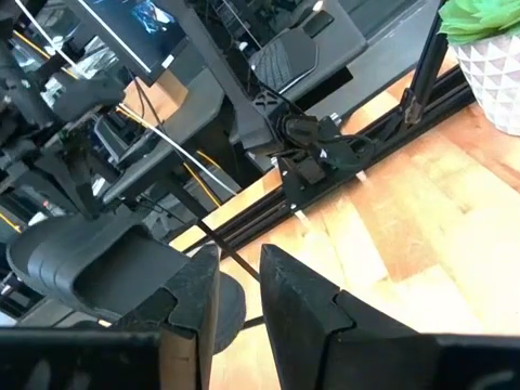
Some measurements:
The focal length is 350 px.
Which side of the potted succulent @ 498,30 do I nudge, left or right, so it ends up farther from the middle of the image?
left
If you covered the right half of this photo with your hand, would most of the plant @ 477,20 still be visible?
no
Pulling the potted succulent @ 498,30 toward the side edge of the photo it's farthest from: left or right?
left
